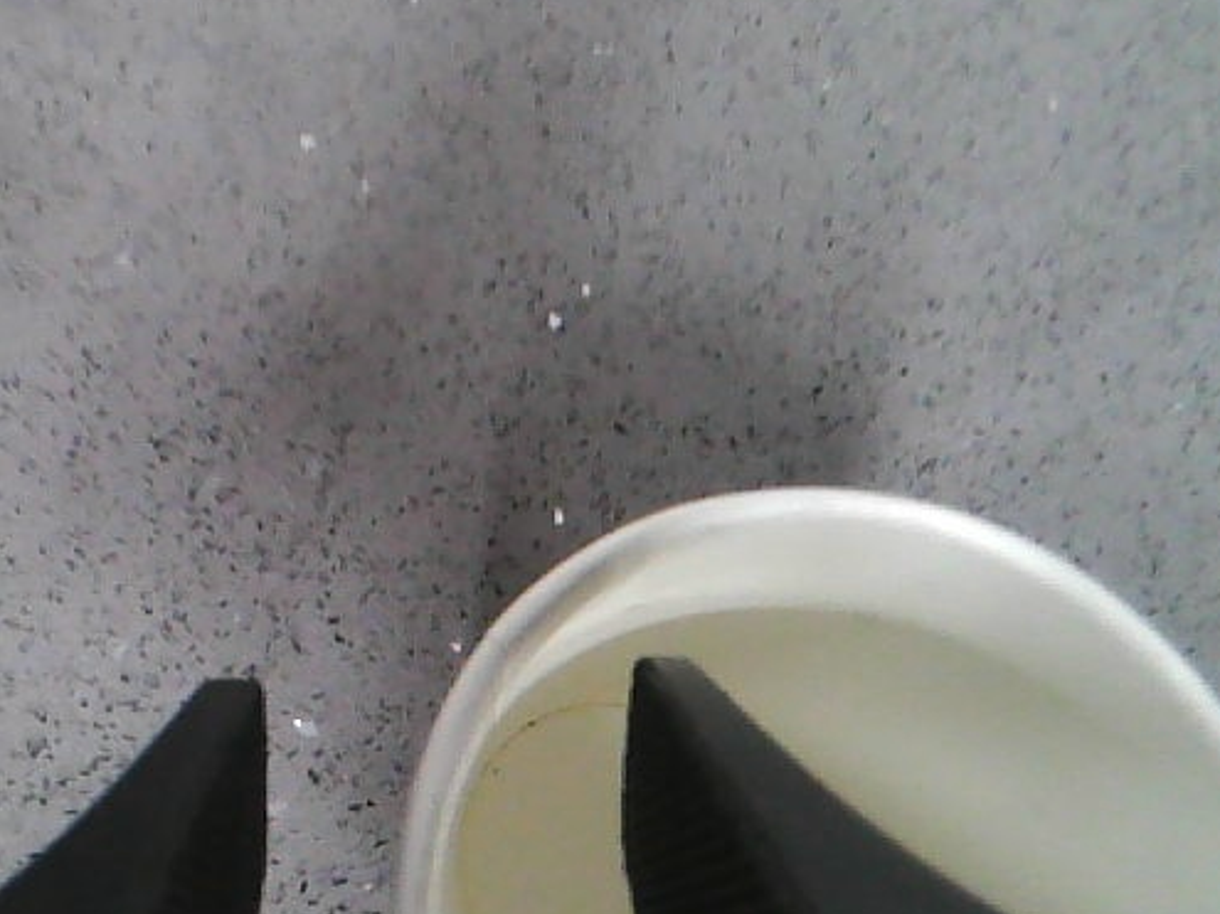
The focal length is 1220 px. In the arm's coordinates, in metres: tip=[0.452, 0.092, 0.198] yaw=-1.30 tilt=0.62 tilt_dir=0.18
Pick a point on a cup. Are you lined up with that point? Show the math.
Cup: at (957, 681)
Where the gripper would land, going straight down: (450, 738)
Offset right in the image ≈ 0.064 m
Offset up in the image ≈ 0.007 m
Image right, in the arm's axes = (cos(yaw), sin(yaw)) = (cos(-1.30), sin(-1.30)) = (0.267, -0.964)
Image up, in the arm's axes = (-sin(yaw), cos(yaw)) = (0.964, 0.267)
Move = offset right * image right + offset up * image up = 0.064 * (0.267, -0.964) + 0.007 * (0.964, 0.267) = (0.024, -0.060) m
Target = tip + move = (0.452, 0.092) + (0.024, -0.060) = (0.476, 0.032) m
Length of the move = sqrt(0.024^2 + (-0.060)^2) = 0.065 m
Lined up (within 0.02 m)? 0.065 >= 0.02, so no
